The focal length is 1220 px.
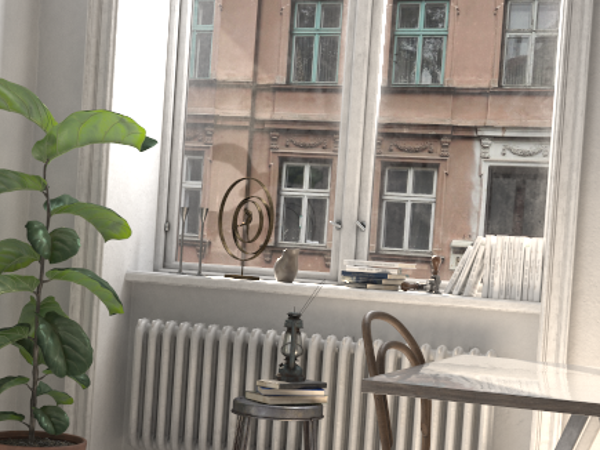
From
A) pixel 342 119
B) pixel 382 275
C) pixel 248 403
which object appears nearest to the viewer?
pixel 248 403

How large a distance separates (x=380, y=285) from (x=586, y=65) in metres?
1.17

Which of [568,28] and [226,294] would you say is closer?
[568,28]

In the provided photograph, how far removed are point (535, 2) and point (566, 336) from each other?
1.43 m

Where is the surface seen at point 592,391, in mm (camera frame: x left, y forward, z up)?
(-705, 2925, -401)

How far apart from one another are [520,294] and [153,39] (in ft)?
6.32

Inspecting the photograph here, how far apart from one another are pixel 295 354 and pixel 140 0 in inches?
67.4

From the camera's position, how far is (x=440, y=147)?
5.05 meters

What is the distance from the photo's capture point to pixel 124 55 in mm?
5083

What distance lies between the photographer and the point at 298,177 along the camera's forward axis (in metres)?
5.26

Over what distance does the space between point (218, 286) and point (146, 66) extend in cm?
101

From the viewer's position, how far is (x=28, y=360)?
4.78m

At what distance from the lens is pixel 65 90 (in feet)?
16.7

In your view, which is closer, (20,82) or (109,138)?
(109,138)

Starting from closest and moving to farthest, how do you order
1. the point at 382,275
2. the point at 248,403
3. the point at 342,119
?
the point at 248,403 → the point at 382,275 → the point at 342,119

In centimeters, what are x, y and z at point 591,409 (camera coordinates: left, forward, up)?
(-64, 266, -40)

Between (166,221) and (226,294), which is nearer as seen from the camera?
(226,294)

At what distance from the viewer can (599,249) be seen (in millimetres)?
4317

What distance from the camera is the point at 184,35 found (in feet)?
17.9

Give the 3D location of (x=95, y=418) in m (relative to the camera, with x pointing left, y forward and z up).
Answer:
(0.84, 4.99, -0.80)

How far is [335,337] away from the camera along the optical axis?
479 cm

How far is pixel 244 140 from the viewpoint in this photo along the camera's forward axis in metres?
5.35

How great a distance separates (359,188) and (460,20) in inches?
31.4
